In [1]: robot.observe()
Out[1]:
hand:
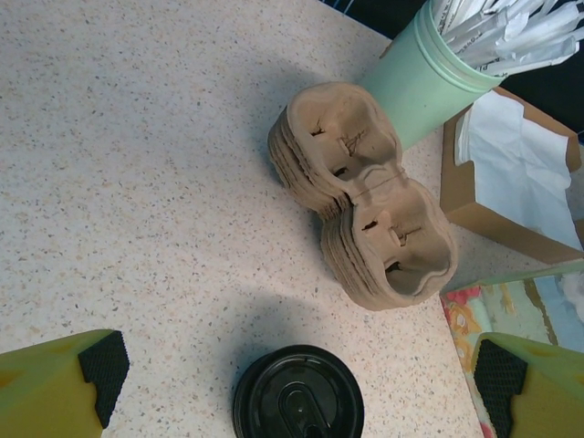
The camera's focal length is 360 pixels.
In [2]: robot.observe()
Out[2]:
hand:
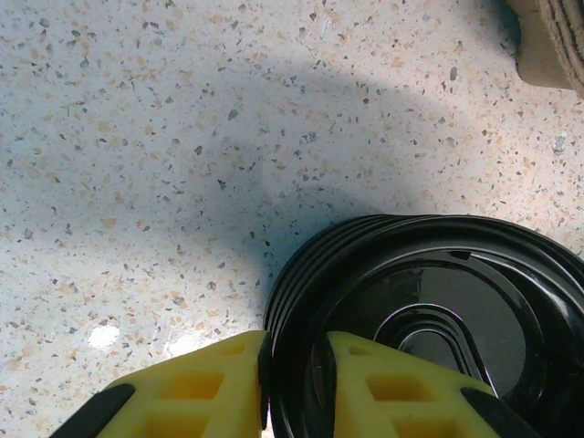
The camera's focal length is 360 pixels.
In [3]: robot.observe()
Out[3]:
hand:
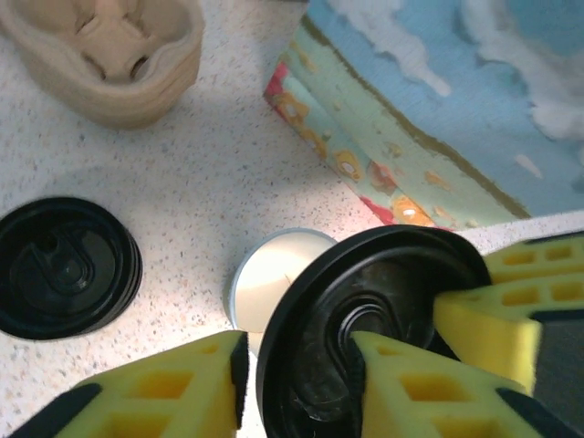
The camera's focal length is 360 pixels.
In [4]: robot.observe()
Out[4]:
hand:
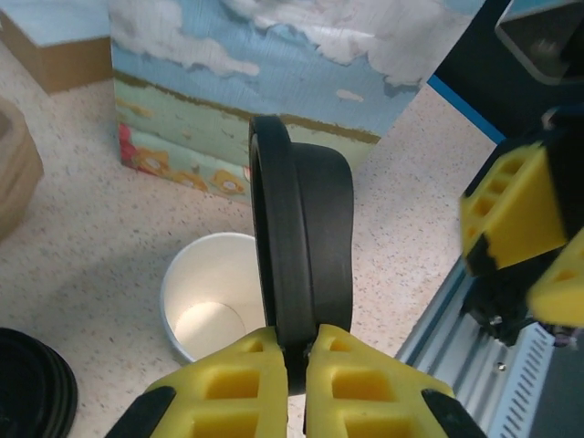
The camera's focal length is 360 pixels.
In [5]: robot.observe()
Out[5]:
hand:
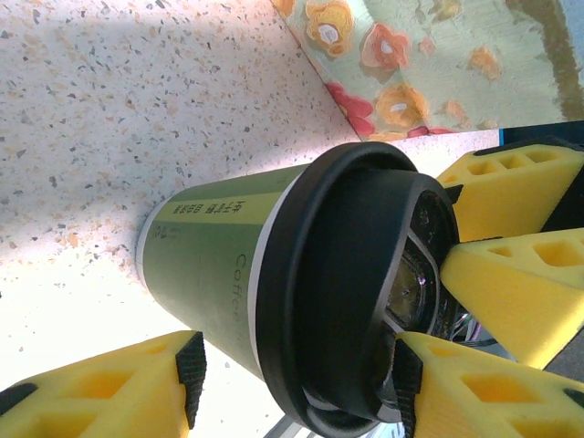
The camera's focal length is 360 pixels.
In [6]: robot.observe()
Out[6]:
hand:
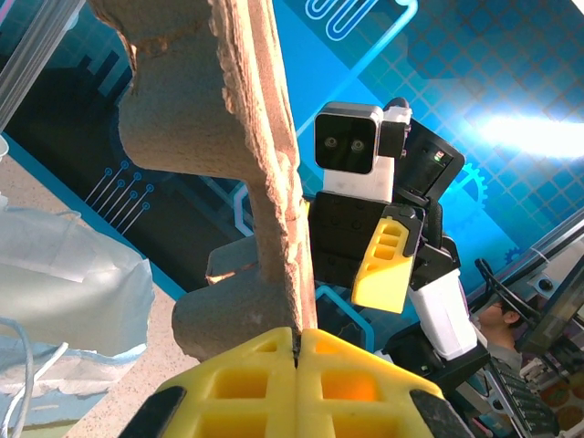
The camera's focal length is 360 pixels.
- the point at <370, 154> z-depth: 23.5 cm.
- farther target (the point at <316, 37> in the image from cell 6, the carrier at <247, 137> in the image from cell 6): The point at <316, 37> in the image from cell 6.
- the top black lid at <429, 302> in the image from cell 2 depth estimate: 10.5 cm.
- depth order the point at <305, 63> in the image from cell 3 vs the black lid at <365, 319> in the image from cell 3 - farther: The point at <305, 63> in the image from cell 3.
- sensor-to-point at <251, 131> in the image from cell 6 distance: 7.4 cm.
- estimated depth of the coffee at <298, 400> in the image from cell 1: 27.5 cm.
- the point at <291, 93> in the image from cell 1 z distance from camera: 43.3 cm.
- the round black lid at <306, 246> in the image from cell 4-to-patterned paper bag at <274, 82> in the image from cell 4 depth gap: 16.2 cm.
